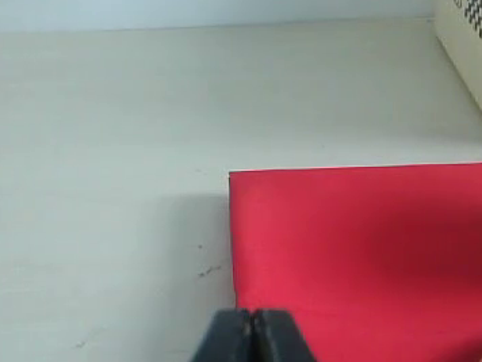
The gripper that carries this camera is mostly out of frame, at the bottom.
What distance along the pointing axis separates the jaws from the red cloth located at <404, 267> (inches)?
8.8 inches ahead.
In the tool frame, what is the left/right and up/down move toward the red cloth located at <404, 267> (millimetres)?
In the gripper frame, pointing the fingers straight at the red cloth located at <404, 267> calls for a shift of 83 millimetres right and 101 millimetres down.
